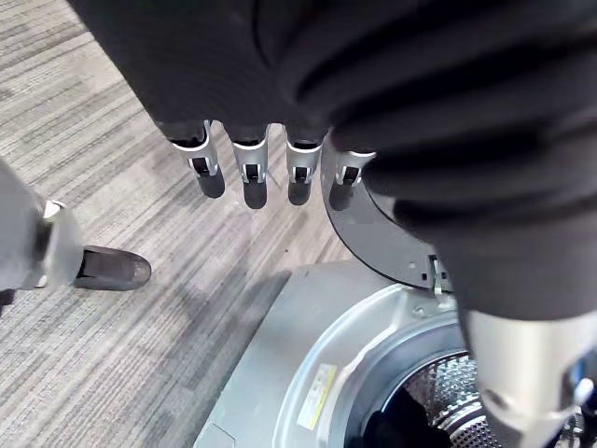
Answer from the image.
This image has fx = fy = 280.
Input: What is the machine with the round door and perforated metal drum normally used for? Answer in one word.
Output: Laundry
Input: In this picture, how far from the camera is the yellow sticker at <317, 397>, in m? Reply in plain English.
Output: 0.372 metres, roughly.
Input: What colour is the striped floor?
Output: The striped floor is grey.
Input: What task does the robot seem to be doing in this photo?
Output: The robot seems to be loading or unloading laundry at a washing machine.
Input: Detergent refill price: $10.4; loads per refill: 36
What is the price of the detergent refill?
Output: The detergent refill costs $10.4.
